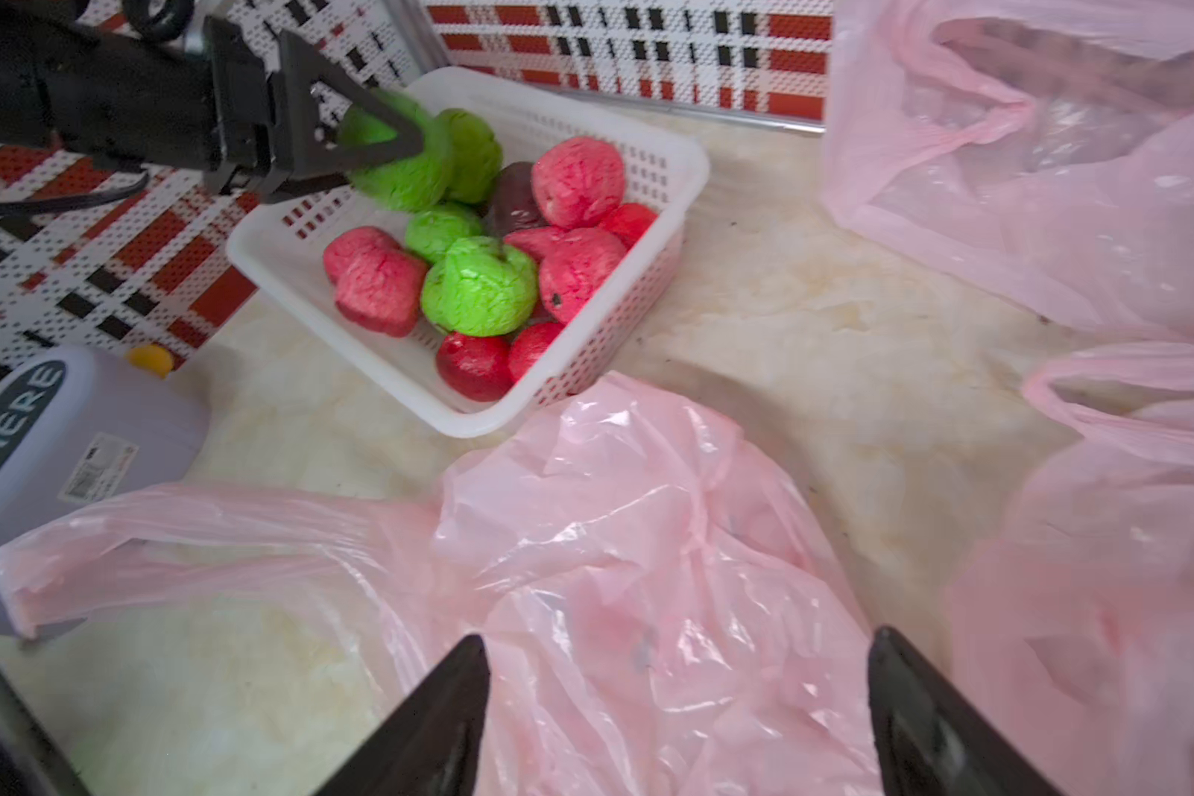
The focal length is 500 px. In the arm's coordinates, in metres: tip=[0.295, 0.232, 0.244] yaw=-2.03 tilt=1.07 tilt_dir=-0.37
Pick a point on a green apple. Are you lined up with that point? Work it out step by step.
Green apple: at (402, 182)
Spot straight below the gripper: (728, 728)
Gap right in the picture ≈ -0.217 m
Gap up in the picture ≈ 0.318 m
Picture right, in the arm's axes = (cos(yaw), sin(yaw)) = (cos(-2.03), sin(-2.03)) = (-0.443, -0.896)
Picture up, in the arm's axes = (-sin(yaw), cos(yaw)) = (0.896, -0.443)
Move = gap right * picture right + gap up * picture up = -0.217 * (-0.443, -0.896) + 0.318 * (0.896, -0.443) = (0.381, 0.054) m
New position = tip + move = (0.295, 0.232) + (0.381, 0.054) = (0.676, 0.286) m
Length of the move = sqrt(0.381^2 + 0.054^2) = 0.385 m
Lined up (within 0.02 m)? 0.385 >= 0.02, so no
